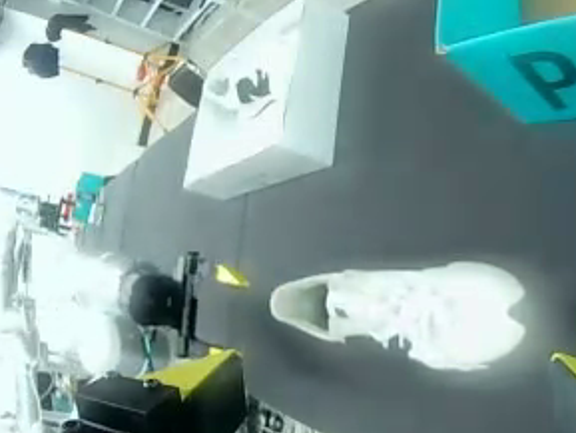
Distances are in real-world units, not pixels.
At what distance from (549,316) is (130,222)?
66.31 inches

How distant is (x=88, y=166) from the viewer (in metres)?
4.35

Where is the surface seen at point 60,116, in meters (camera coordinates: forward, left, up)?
(4.128, 2.605, 1.039)

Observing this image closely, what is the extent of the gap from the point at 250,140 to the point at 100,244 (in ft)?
6.18

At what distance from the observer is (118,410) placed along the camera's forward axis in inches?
2.93

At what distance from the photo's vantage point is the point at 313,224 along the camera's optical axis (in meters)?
0.65

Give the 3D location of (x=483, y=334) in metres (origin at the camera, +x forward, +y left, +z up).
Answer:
(0.324, -0.163, -0.104)

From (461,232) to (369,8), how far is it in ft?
1.43

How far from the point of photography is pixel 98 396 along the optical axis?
0.253ft

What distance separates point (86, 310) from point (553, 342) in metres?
0.67

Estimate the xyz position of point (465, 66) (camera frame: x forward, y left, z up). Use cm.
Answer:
(30.7, -14.0, 12.4)

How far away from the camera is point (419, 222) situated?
0.48 metres

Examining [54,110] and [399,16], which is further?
[54,110]

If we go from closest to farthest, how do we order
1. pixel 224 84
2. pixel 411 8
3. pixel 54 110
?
1. pixel 411 8
2. pixel 224 84
3. pixel 54 110

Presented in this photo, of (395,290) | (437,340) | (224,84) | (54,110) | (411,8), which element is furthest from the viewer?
(54,110)

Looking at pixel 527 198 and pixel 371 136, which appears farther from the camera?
pixel 371 136

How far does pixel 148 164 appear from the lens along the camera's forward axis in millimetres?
1662

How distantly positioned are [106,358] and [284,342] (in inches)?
11.63

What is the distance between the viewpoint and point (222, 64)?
0.87 m

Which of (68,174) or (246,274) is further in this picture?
(68,174)

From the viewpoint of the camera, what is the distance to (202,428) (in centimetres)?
9.1

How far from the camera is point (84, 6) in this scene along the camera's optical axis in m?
4.16

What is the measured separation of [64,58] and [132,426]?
16.832ft
